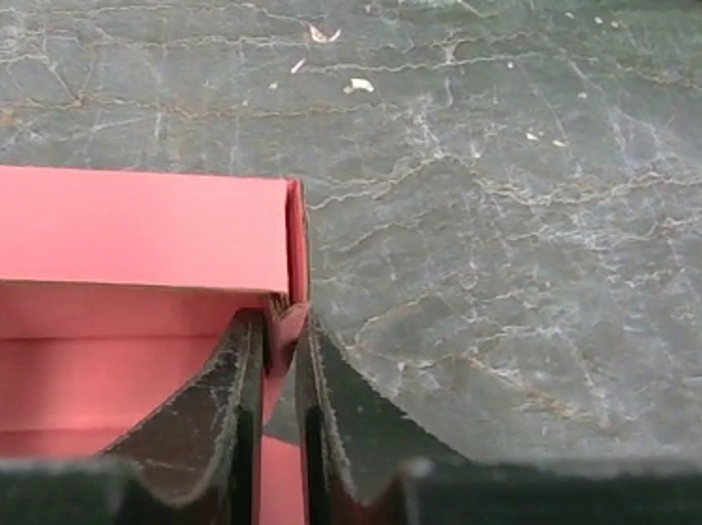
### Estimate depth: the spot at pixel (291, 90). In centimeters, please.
24.7 centimeters

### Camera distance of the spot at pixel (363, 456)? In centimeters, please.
8.0 centimeters

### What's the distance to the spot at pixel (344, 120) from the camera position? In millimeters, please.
248 millimeters

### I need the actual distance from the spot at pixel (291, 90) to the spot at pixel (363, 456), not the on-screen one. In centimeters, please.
18.6 centimeters

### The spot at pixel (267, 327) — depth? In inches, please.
5.6 inches

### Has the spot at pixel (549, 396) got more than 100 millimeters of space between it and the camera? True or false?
True

